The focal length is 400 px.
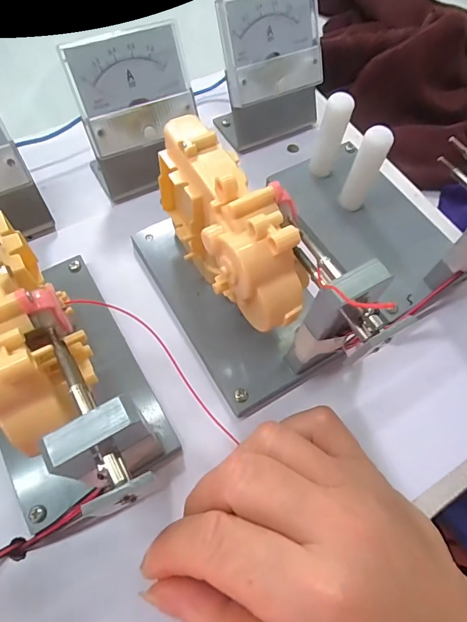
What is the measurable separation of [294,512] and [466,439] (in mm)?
113

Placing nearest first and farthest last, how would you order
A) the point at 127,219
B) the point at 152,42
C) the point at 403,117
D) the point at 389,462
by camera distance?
the point at 389,462 < the point at 152,42 < the point at 127,219 < the point at 403,117

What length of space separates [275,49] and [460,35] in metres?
0.266

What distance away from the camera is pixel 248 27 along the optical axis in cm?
24.0

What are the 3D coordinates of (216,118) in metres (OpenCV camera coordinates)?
(-0.012, -0.140, 0.294)

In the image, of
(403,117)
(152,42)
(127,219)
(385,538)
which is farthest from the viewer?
(403,117)

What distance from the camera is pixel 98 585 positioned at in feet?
0.549

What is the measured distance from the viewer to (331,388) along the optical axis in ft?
0.693

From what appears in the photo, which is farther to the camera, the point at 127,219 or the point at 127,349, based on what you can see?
the point at 127,219

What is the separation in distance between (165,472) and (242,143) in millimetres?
215

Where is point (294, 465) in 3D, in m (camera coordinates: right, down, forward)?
(0.023, 0.059, 0.155)

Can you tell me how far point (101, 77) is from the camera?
8.49 inches

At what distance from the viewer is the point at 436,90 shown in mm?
381

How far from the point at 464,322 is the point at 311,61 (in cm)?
18.8

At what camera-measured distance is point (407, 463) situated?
0.195m

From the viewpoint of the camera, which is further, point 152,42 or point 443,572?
point 152,42

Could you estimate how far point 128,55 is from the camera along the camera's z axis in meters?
0.217

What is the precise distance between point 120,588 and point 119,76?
0.817ft

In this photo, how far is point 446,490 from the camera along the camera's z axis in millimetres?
190

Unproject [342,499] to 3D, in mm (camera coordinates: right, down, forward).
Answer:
(39, 68, 146)

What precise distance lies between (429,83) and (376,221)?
228 mm

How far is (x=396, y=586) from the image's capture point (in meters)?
0.133

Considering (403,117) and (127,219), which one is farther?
(403,117)
